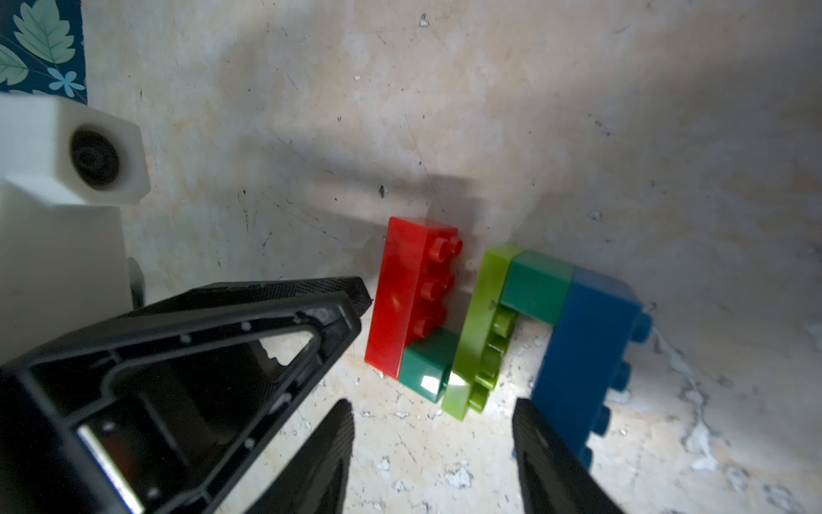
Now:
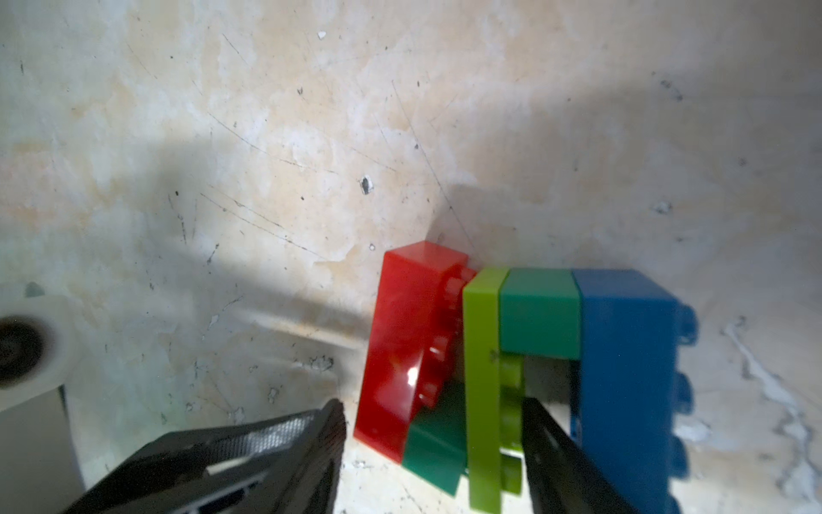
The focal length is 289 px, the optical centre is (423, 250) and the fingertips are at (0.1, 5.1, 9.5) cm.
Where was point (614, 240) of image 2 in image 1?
[560, 240]
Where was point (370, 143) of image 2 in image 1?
[387, 159]
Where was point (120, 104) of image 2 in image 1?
[209, 123]
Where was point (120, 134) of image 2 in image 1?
[206, 146]
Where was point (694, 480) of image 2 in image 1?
[616, 436]
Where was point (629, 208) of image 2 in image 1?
[571, 216]
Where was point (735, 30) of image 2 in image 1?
[647, 85]
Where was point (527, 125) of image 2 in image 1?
[499, 150]
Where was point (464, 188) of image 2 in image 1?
[453, 196]
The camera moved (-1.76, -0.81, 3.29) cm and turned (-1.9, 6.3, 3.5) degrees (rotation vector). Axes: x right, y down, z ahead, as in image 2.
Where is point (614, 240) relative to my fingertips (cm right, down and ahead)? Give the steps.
In image 1: (560, 240)
Lens distortion: small
With the camera's turn undone = (560, 240) rotated by (1.9, -6.3, -3.5) degrees = (522, 224)
Parallax in x = 522 - 614 = -92 px
Pixels from centre = 522 - 423 = 99 px
Depth = (focal length × move right - pixels from centre × move ahead) / parallax = (289 × (-1.76) - 99 × 3.29) / (-92) = (-508.64 - 325.71) / (-92) = -834.35 / (-92) = 9.1 cm
Right of the camera = (x - centre x) × depth / focal length = (614 - 423) × 9.1 / 289 = 6.0 cm
Down from the camera = (y - centre y) × depth / focal length = (240 - 250) × 9.1 / 289 = -0.3 cm
From the fingertips = (right, down, depth) - fingertips = (6.0, -0.3, 9.1) - (0.1, 5.1, 9.5) = (5.9, -5.4, -0.4) cm
If I closed now, would that point be between the fingertips? no
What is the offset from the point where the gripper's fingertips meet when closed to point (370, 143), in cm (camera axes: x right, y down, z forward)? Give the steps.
In image 1: (387, 159)
Lens distortion: small
With the camera's turn undone = (387, 159) rotated by (1.9, -6.3, -3.5) degrees = (348, 150)
Parallax in x = 348 - 370 = -22 px
Pixels from centre = 348 - 423 = -75 px
Depth = (focal length × move right - pixels from centre × move ahead) / parallax = (289 × (-1.76) - (-75) × 3.29) / (-22) = (-508.64 - (-246.75)) / (-22) = -261.89 / (-22) = 11.9 cm
Right of the camera ≈ -2.2 cm
Down from the camera ≈ -4.1 cm
From the fingertips = (right, down, depth) - fingertips = (-2.2, -4.1, 11.9) - (0.1, 5.1, 9.5) = (-2.3, -9.2, 2.4) cm
If I closed now, would that point be between the fingertips? no
